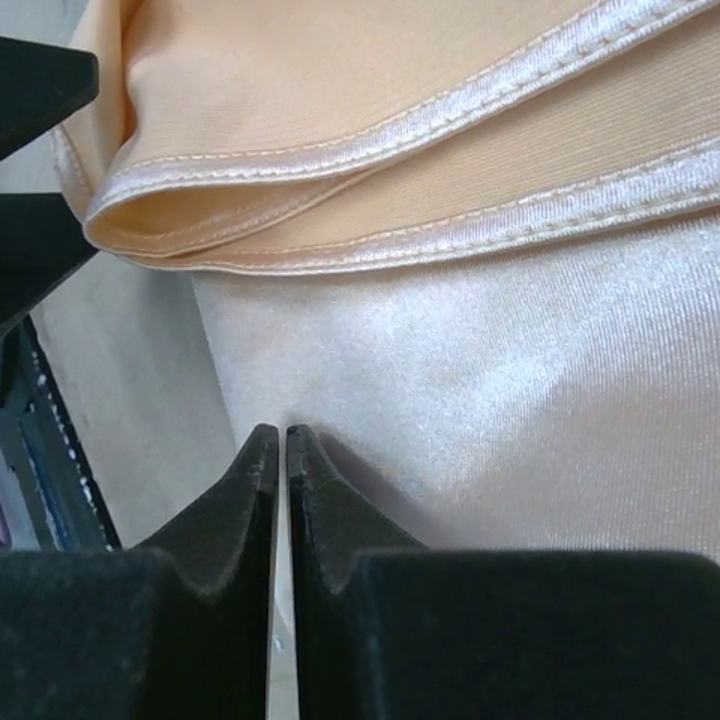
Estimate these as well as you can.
Q: In this picture, the cloth @ (555,201) is left of the gripper or right?
A: In this image, the cloth @ (555,201) sits on the gripper's right.
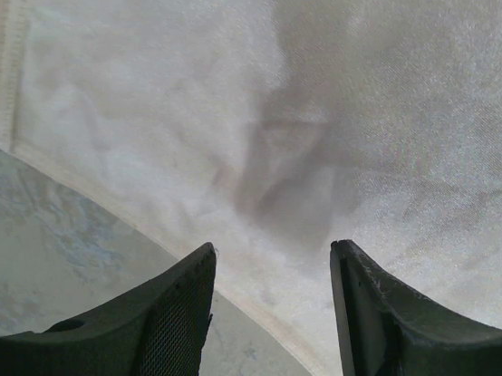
Q: In this picture, the cloth @ (414,108) is left of the gripper or right?
A: In this image, the cloth @ (414,108) sits on the gripper's right.
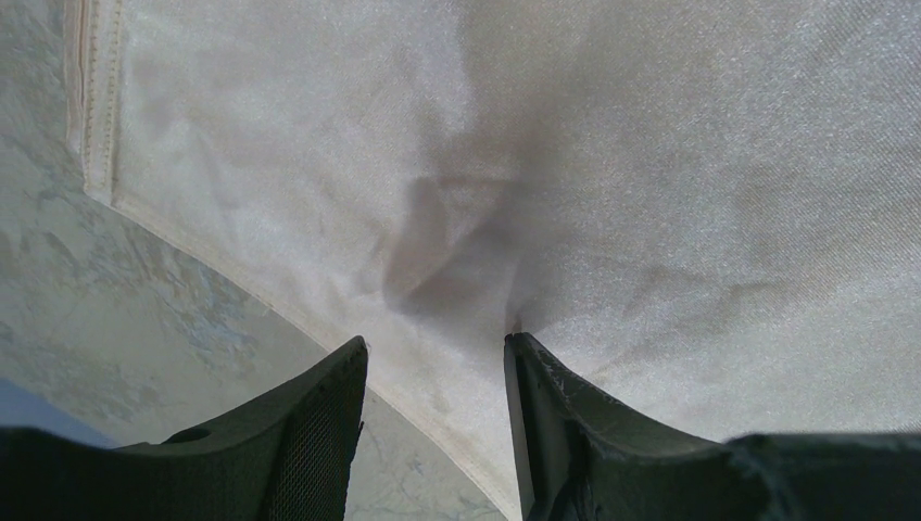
Q: In this picture, the cloth @ (612,176) is left of the gripper or right?
A: In this image, the cloth @ (612,176) sits on the gripper's right.
